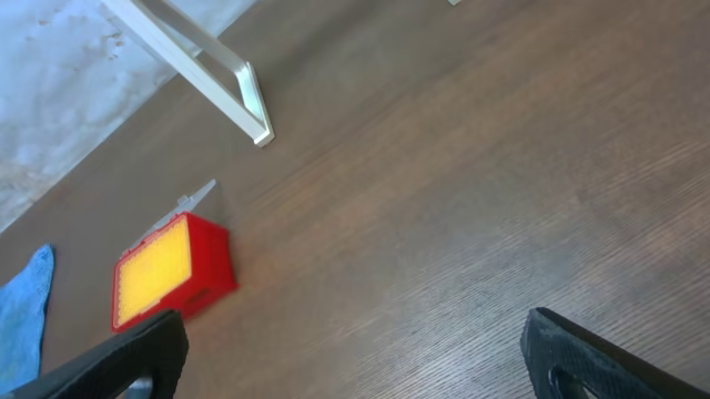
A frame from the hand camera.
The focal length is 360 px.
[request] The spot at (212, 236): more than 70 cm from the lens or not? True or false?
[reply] false
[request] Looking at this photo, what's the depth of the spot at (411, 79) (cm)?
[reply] 38.6 cm
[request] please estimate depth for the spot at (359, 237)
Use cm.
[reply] 34.1 cm
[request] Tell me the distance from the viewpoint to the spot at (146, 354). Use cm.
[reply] 8.1 cm
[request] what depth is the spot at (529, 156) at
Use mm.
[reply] 291 mm
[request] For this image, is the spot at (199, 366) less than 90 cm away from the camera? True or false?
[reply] true
